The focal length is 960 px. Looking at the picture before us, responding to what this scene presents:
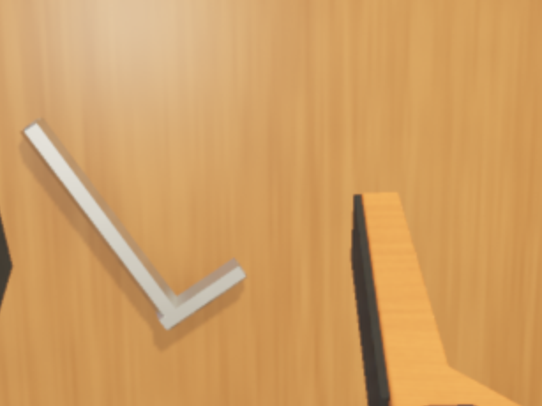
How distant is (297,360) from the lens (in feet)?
1.016

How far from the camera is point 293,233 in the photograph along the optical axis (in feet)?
0.980

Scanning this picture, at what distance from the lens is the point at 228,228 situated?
0.295m

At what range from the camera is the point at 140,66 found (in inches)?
10.97

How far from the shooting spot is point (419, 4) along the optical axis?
286mm

